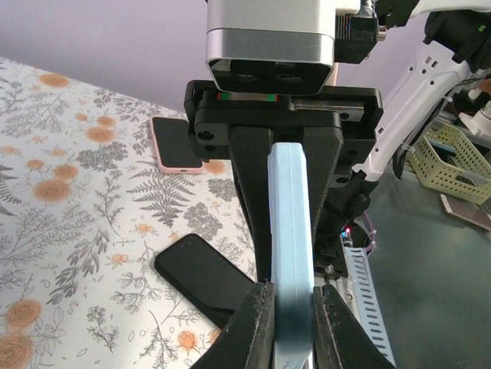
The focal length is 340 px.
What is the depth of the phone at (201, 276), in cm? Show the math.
Real size ≈ 7.2 cm
Opposite edges: (185, 296), (221, 254)
Size in pixels = √((221 − 185)² + (296 − 254)²) = 55 px
Depth = focal length × real size ÷ size in pixels = 340 × 7.2 ÷ 55 = 44.5 cm
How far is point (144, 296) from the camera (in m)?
0.396
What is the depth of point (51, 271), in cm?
37.7
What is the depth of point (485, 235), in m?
0.806
